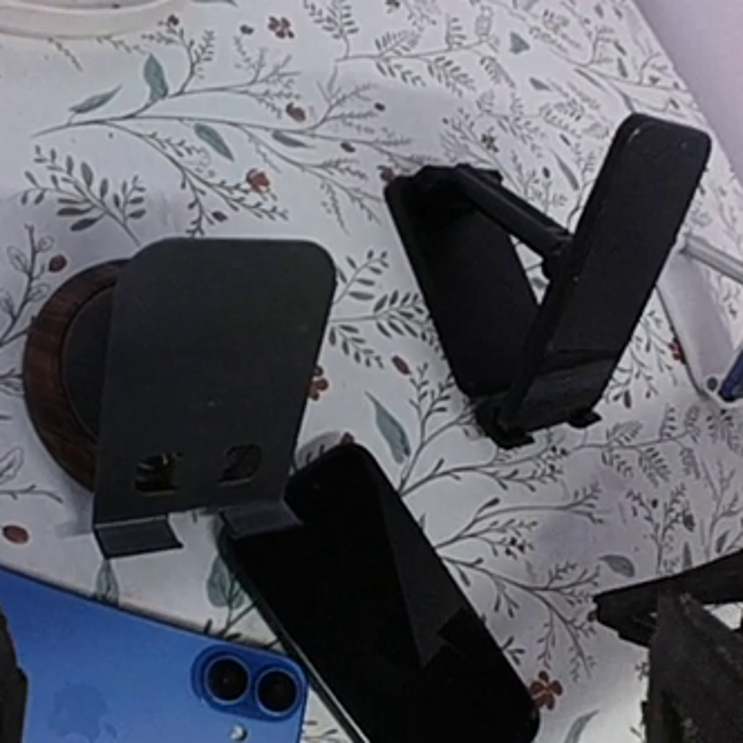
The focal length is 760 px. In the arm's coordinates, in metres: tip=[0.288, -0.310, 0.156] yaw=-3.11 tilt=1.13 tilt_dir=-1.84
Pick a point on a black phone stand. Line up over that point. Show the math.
Black phone stand: at (207, 334)
Spot straight below the gripper: (77, 675)
Offset right in the image ≈ 0.011 m
Offset up in the image ≈ 0.092 m
Image right, in the arm's axes = (cos(yaw), sin(yaw)) = (cos(-3.11), sin(-3.11)) = (-1.000, -0.032)
Image up, in the arm's axes = (-sin(yaw), cos(yaw)) = (0.032, -1.000)
Move = offset right × image right + offset up × image up = 0.011 × (-1.000, -0.032) + 0.092 × (0.032, -1.000) = (-0.008, -0.092) m
Target = tip + move = (0.288, -0.310) + (-0.008, -0.092) = (0.280, -0.402) m
Distance to move = √((-0.008)² + (-0.092)²) = 0.092 m
Lined up already (within 0.02 m)? 0.092 ≥ 0.02, so no
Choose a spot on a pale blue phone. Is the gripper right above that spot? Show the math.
Pale blue phone: at (151, 715)
Spot straight below the gripper: (77, 675)
Offset right in the image ≈ 0.024 m
Offset up in the image ≈ -0.010 m
Image right, in the arm's axes = (cos(yaw), sin(yaw)) = (cos(-3.11), sin(-3.11)) = (-1.000, -0.032)
Image up, in the arm's axes = (-sin(yaw), cos(yaw)) = (0.032, -1.000)
Move = offset right × image right + offset up × image up = 0.024 × (-1.000, -0.032) + (-0.010) × (0.032, -1.000) = (-0.024, 0.009) m
Target = tip + move = (0.288, -0.310) + (-0.024, 0.009) = (0.264, -0.301) m
Distance to move = √((-0.024)² + 0.009²) = 0.026 m
Lined up (within 0.02 m)? 0.026 ≥ 0.02, so no
